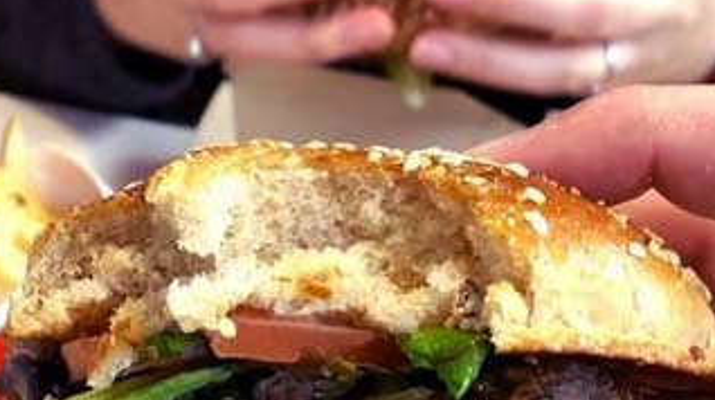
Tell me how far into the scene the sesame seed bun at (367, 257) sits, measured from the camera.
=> ~35.3 centimetres
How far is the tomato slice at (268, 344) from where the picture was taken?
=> ~35.3 centimetres
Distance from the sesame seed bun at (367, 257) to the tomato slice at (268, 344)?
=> ~2.0 centimetres
